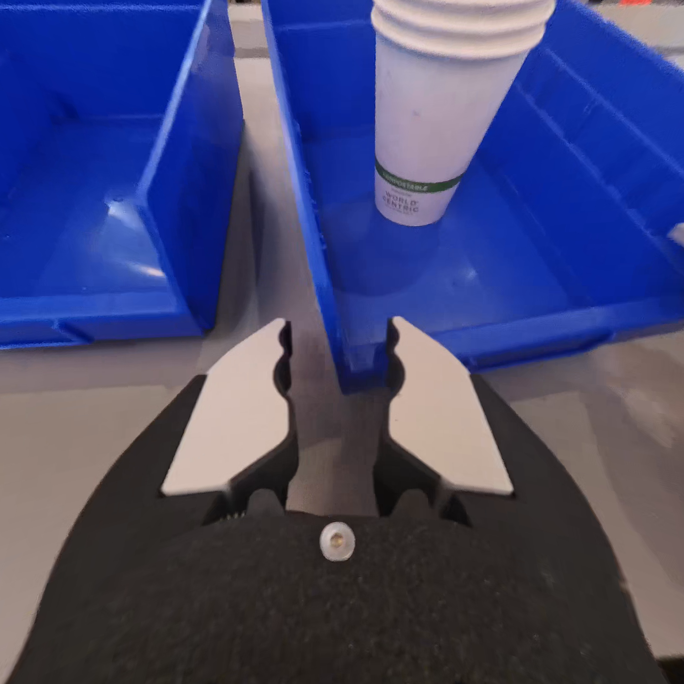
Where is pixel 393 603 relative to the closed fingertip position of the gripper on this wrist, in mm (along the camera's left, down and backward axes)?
(-9, 48, 101)

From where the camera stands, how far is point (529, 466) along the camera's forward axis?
65 millimetres

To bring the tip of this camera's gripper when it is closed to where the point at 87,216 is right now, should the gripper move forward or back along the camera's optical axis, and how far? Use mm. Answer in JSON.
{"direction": "forward", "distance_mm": 93}

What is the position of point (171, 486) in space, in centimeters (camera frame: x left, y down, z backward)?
(3.6, 3.1, -6.1)

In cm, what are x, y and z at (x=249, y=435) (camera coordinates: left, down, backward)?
(2.3, 2.3, -7.2)

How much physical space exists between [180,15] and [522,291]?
14.07 inches

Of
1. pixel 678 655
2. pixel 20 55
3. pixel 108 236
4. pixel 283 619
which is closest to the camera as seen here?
pixel 283 619

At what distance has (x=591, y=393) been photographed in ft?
0.586

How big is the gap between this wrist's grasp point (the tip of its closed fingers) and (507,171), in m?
0.241

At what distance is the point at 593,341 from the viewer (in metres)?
0.151

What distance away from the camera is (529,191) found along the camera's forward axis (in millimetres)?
243

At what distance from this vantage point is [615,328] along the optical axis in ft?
0.464

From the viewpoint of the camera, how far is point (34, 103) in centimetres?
27.1

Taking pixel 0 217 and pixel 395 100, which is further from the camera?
pixel 0 217

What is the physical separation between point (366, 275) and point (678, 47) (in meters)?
0.613

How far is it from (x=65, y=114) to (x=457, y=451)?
466mm

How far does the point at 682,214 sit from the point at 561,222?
7.0 centimetres

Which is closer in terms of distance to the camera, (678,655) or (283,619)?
(283,619)

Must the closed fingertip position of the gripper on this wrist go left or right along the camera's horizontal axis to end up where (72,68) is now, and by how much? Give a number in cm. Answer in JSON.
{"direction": "left", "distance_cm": 24.8}

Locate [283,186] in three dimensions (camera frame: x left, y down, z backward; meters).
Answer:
(0.053, -0.142, -0.261)

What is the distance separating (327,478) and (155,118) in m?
0.390

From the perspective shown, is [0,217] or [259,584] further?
[0,217]

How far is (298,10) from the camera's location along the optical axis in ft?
0.707

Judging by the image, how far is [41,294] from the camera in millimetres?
203

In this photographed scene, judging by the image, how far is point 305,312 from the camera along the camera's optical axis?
0.662ft

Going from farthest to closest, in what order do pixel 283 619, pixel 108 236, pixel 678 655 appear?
1. pixel 108 236
2. pixel 678 655
3. pixel 283 619

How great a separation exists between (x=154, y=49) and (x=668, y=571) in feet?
1.671
